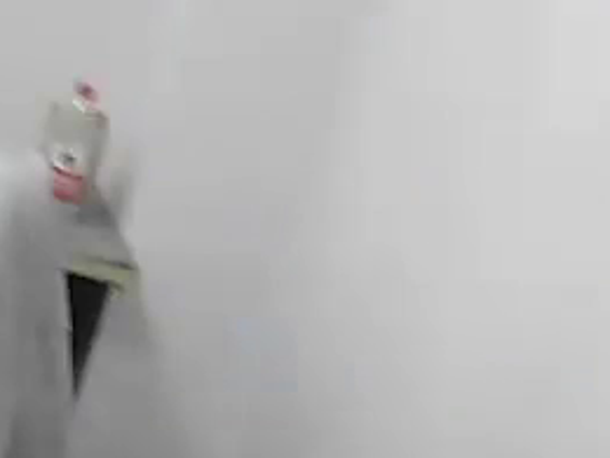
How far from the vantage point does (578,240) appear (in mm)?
993

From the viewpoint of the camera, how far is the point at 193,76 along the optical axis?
161.2cm

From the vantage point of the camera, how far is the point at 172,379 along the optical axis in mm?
1690

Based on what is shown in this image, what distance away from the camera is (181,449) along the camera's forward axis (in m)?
1.708

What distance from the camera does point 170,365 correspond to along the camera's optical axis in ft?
5.531

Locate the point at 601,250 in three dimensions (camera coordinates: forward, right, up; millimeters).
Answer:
(961, 267, -19)

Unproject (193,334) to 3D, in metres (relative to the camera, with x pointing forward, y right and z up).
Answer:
(1.674, -0.176, -0.167)

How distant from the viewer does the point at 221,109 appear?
1614mm

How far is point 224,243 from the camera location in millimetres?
1646

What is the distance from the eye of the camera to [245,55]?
160.0 cm

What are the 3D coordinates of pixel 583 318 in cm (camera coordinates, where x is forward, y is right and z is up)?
(97.0, 25.4, -8.2)

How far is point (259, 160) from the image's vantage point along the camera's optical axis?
5.319 ft
